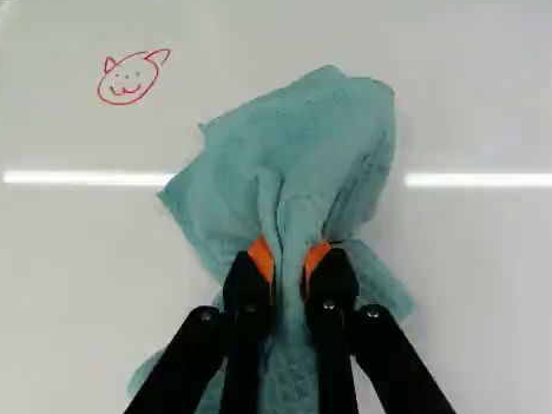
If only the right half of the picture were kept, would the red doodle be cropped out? yes
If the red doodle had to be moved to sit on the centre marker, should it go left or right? right
